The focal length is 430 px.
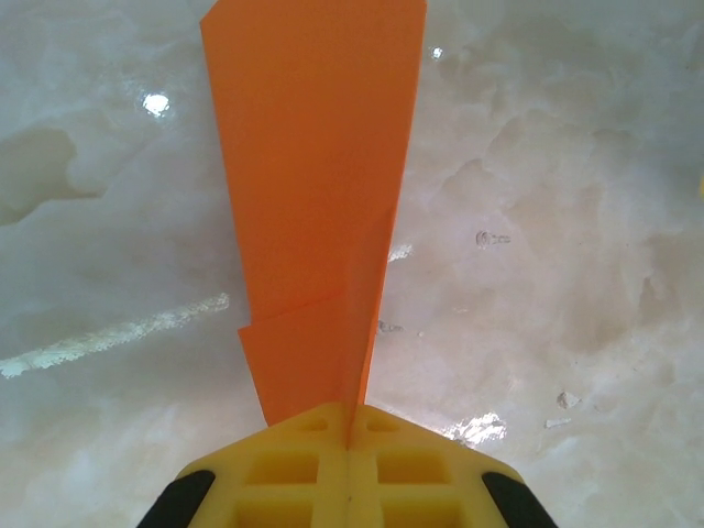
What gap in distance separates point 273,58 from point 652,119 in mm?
158

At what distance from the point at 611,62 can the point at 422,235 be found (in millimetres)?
111

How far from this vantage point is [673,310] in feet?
0.59

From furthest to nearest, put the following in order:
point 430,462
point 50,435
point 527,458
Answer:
point 527,458 → point 50,435 → point 430,462

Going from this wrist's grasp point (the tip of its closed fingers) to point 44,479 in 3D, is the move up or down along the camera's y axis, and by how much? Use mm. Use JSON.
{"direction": "down", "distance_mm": 33}

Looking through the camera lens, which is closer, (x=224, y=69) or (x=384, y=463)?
(x=384, y=463)

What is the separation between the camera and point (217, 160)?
0.15 m

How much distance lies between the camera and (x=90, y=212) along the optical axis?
0.461 feet

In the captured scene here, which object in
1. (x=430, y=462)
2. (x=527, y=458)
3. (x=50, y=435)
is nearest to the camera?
(x=430, y=462)

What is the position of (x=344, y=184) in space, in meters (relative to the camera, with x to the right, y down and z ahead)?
(0.000, -0.030, 0.158)

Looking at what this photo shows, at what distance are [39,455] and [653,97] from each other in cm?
26.8

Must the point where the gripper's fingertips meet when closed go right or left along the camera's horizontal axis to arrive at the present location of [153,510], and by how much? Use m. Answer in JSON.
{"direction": "left", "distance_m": 0.026}

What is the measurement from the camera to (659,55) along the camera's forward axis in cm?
18.2

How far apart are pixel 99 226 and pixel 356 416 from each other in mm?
109

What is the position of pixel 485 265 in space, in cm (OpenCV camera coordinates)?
(5.4, -0.1, 16.5)

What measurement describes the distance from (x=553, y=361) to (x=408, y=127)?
4.23 inches

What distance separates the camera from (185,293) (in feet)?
0.48

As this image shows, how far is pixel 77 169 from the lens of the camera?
140 mm

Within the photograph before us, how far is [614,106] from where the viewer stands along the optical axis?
177mm

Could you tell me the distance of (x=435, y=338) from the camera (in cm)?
16.1

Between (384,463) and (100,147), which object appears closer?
(384,463)

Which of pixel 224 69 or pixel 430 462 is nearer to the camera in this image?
pixel 430 462

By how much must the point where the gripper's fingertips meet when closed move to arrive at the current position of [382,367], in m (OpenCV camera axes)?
(0.013, 0.002, 0.064)

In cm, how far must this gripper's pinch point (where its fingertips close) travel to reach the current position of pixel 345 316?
6.5

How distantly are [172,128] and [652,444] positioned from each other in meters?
0.22

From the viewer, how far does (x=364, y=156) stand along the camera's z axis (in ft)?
0.52

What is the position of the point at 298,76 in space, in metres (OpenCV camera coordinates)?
(-0.017, -0.068, 0.154)
